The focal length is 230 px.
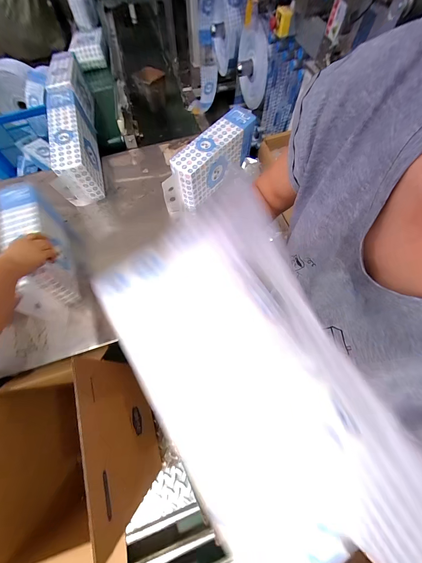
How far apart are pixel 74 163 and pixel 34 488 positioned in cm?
99.8

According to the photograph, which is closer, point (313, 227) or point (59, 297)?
point (313, 227)

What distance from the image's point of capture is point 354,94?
0.206 m

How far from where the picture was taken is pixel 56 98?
2.897ft

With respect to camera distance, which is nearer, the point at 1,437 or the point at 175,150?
the point at 1,437

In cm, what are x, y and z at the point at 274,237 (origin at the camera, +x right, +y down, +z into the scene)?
(21.9, -15.0, 79.8)

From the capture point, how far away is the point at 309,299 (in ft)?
0.962

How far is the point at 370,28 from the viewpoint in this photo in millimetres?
797

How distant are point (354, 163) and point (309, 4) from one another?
123.6 cm

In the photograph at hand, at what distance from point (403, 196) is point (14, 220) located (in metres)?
0.850

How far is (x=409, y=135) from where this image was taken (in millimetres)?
171

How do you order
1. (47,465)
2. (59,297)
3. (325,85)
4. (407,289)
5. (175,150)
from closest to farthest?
(407,289) < (325,85) < (59,297) < (47,465) < (175,150)

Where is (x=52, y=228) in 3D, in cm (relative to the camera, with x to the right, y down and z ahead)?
(-49.3, -16.6, 72.6)

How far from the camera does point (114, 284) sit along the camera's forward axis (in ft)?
0.419

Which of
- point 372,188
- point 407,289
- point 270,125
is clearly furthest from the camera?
point 270,125

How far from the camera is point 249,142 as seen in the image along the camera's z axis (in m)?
0.899

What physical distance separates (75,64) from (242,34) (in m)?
1.343

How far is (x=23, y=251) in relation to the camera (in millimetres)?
518

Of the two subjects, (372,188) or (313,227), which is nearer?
(372,188)

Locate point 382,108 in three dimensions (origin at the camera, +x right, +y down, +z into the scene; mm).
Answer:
(143, -144, 194)

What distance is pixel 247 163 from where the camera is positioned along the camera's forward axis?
0.900m

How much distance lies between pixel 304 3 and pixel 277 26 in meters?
0.147

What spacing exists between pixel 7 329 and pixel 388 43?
1.152 m
